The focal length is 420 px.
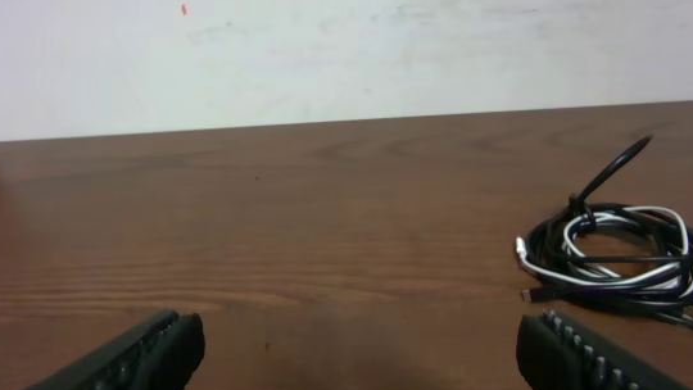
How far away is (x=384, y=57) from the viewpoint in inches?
22.05

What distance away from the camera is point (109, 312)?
331 mm

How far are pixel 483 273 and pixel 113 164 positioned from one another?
476 millimetres

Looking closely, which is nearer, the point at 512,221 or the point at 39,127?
the point at 512,221

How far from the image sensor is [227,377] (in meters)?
0.27

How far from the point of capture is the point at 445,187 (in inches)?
17.55

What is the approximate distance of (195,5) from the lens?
0.53 metres

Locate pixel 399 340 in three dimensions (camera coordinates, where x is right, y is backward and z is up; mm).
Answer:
(37, -287, -100)

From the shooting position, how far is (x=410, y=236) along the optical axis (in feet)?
1.25

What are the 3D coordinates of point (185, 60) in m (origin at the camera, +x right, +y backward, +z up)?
(-0.219, -0.570, 0.183)

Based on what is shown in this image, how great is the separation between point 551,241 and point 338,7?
1.263 feet

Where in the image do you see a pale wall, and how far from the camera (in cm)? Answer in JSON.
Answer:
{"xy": [358, 32], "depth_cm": 54.4}

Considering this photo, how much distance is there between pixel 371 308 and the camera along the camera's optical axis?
1.029 ft

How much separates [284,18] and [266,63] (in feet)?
0.21

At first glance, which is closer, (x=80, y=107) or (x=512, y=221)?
(x=512, y=221)

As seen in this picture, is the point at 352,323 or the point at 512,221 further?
the point at 512,221

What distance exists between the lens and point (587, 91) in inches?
22.80

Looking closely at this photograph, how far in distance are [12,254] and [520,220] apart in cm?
48.2
